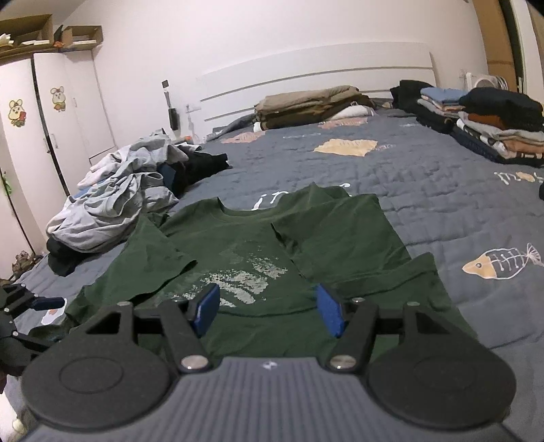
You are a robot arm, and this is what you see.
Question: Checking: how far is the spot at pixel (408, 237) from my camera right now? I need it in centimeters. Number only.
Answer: 31.3

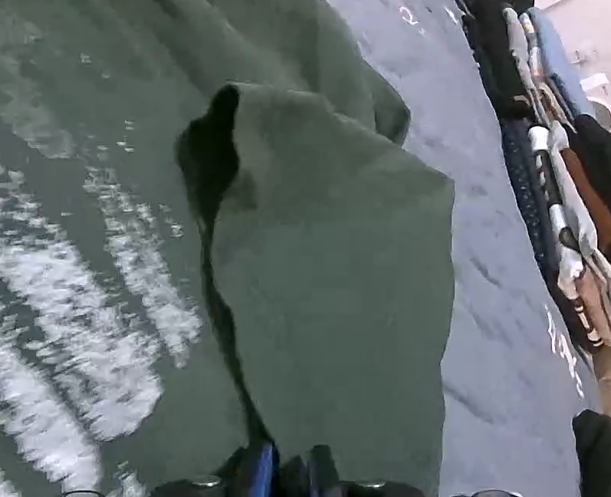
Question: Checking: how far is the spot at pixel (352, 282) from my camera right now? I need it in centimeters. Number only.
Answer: 20.7

